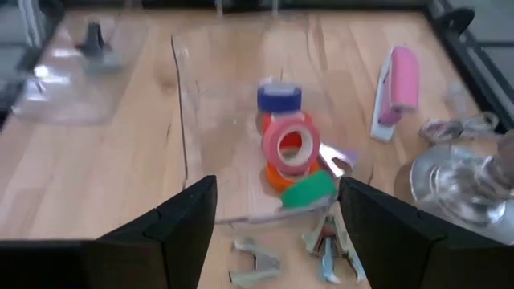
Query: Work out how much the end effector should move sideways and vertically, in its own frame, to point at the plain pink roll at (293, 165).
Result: Go 1.2 inches right and 2.8 inches down.
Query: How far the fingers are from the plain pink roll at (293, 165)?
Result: Distance is 7.3 inches.
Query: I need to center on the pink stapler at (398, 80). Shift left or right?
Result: I'd say right.
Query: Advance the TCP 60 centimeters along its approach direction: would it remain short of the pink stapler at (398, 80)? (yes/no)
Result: No
